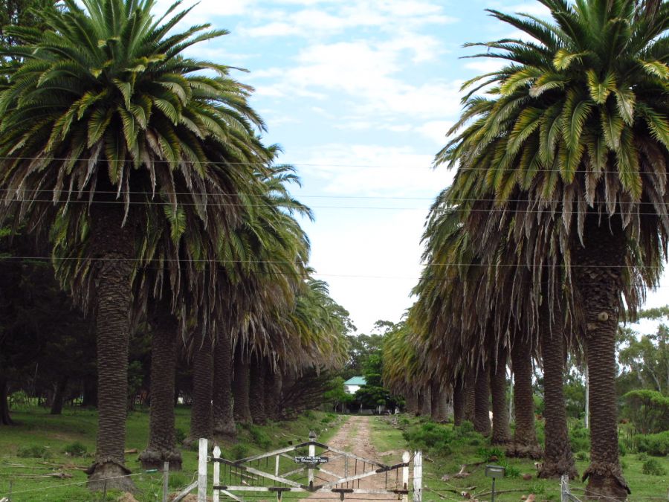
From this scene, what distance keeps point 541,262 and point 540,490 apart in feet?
19.2

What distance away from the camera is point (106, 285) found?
1912cm

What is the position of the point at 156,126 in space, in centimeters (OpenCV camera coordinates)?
(-446, -311, 1928)

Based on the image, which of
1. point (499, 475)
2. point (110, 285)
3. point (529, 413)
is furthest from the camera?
point (529, 413)

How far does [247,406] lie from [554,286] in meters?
23.2

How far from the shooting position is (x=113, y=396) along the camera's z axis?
18.6 m

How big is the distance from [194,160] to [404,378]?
61016mm

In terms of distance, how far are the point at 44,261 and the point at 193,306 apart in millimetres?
11263

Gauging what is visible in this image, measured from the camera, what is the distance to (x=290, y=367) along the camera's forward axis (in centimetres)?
5512

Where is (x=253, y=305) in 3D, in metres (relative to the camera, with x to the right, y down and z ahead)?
(-2.74, 1.84, 26.12)

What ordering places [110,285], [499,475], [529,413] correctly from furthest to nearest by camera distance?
[529,413] → [110,285] → [499,475]

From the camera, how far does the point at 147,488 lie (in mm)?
18766

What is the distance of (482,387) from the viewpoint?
3853 centimetres

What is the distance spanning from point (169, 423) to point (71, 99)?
32.3 ft

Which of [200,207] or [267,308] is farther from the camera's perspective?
[267,308]

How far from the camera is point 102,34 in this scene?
19.2 m

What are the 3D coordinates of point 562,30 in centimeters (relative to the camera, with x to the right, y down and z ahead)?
(557, -538, 1883)

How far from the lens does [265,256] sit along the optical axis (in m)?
25.7

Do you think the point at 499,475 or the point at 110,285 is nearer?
the point at 499,475

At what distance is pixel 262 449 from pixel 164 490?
21.0 m

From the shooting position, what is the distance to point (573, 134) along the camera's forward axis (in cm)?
1748

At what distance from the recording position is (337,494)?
2138 centimetres

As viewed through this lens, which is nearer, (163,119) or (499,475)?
(499,475)
